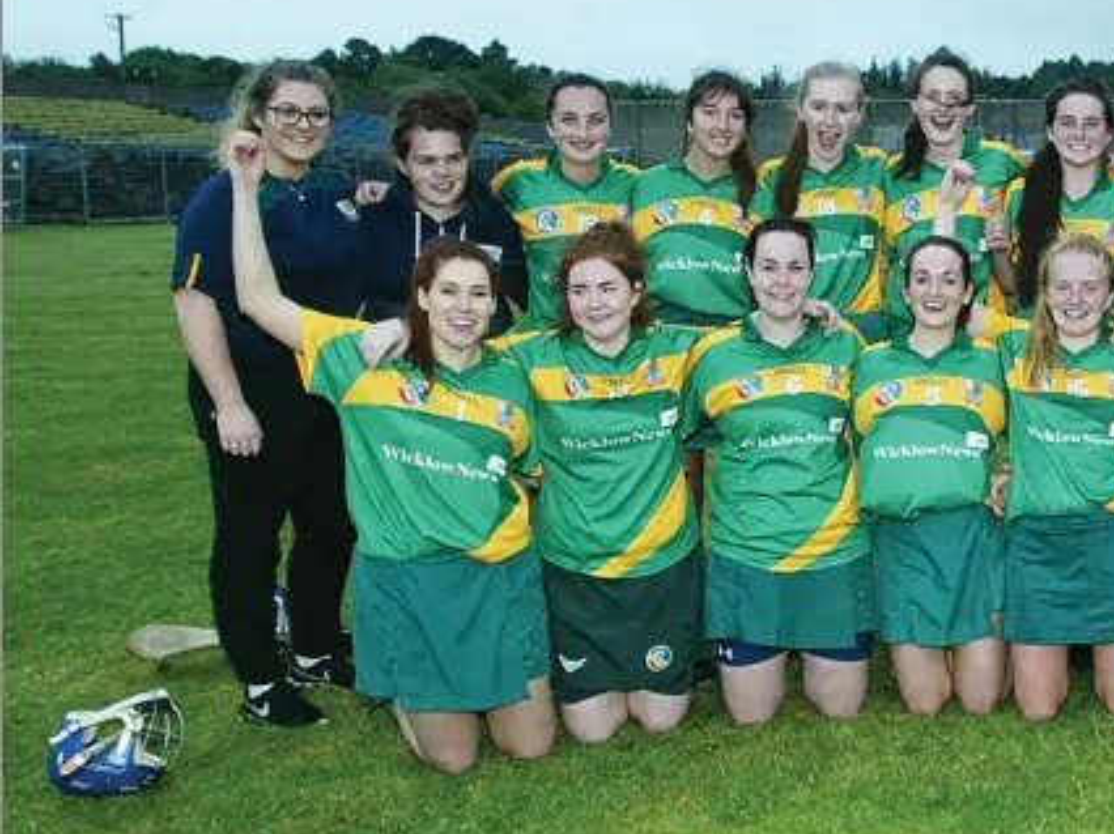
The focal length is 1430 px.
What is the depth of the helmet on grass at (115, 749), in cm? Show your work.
Edges: (47, 767), (184, 730)
Actual span ≈ 37.1 cm
Apparent span = √((184 - 47)² + (767 - 730)²) = 142 px
Distance from the camera = focal length × actual span / apparent span = 1430 × 37.1 / 142 = 373.6 cm
